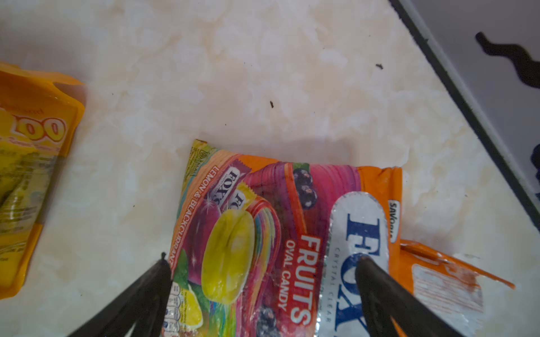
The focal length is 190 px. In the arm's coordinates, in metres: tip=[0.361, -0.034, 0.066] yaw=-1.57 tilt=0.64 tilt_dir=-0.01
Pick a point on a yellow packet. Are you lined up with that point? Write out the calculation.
Yellow packet: at (40, 114)
Going straight down, the gripper lands at: (259, 257)
Offset right in the picture: about -0.150 m
Offset up in the picture: about 0.085 m
Picture right, in the arm's axes = (cos(yaw), sin(yaw)) = (cos(-1.57), sin(-1.57)) = (0.001, -1.000)
Picture up, in the arm's axes = (-sin(yaw), cos(yaw)) = (1.000, 0.001)
Move = offset right * picture right + offset up * picture up = -0.150 * (0.001, -1.000) + 0.085 * (1.000, 0.001) = (0.085, 0.150) m
Goal = tip + move = (0.361, -0.034) + (0.085, 0.150) = (0.446, 0.116) m
Length of the move = sqrt(0.085^2 + 0.150^2) = 0.172 m
Lined up (within 0.02 m)? 0.172 >= 0.02, so no
